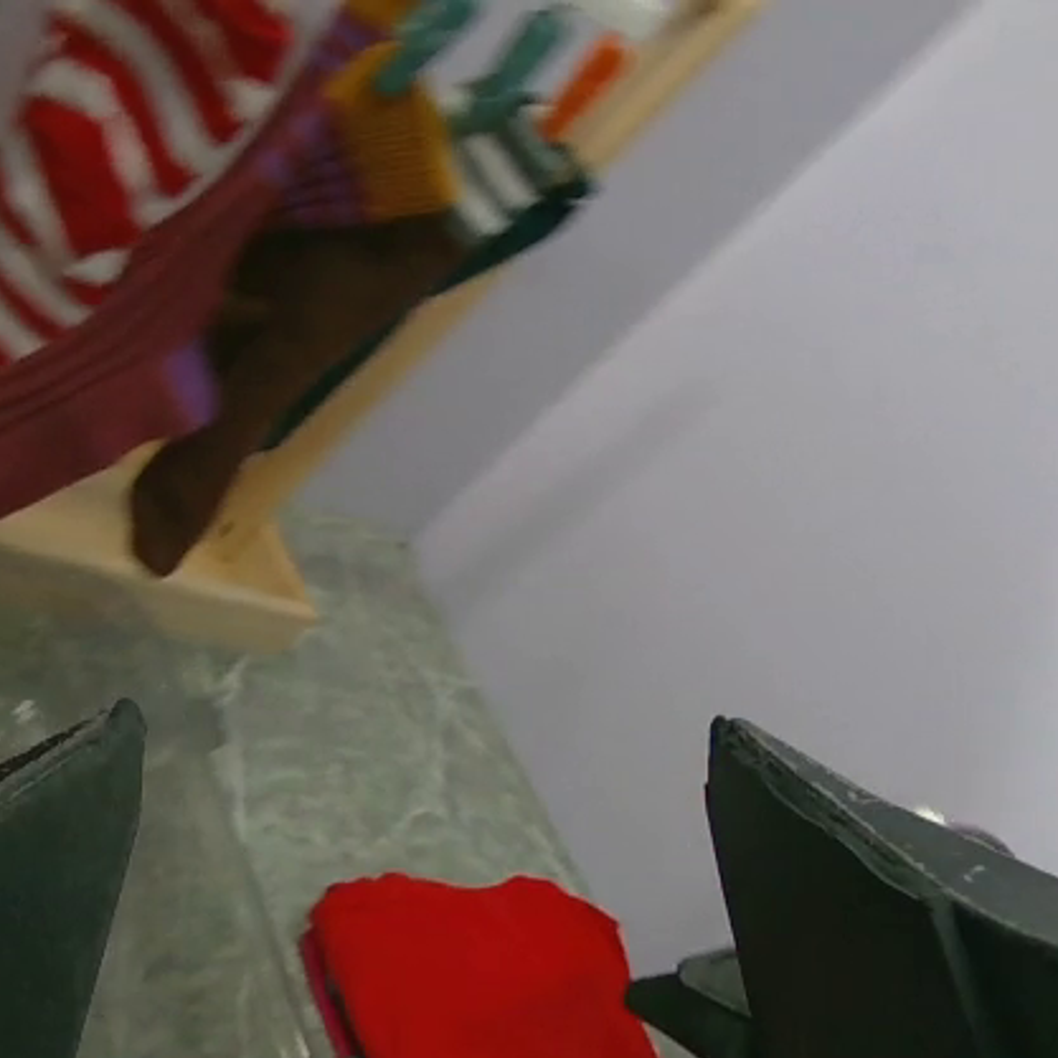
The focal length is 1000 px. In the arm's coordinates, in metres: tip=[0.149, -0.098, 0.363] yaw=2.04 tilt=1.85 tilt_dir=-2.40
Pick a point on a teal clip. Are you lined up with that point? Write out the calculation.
Teal clip: at (419, 49)
Spot straight below the gripper: left of the picture
Error right in the picture ~ -0.080 m (measured parallel to the ground, though from here the point appears right of the landing spot)
Error up in the picture ~ 0.339 m
Picture right, in the arm's axes = (cos(yaw), sin(yaw)) = (cos(2.04), sin(2.04)) = (-0.452, 0.892)
Picture up, in the arm's axes = (-sin(yaw), cos(yaw)) = (-0.892, -0.452)
Move = error right * picture right + error up * picture up = -0.080 * (-0.452, 0.892) + 0.339 * (-0.892, -0.452) = (-0.266, -0.225) m
Goal = tip + move = (0.149, -0.098) + (-0.266, -0.225) = (-0.117, -0.323) m
Length of the move = sqrt((-0.266)**2 + (-0.225)**2) = 0.348 m
Lined up (within 0.02 m)? 0.348 >= 0.02, so no
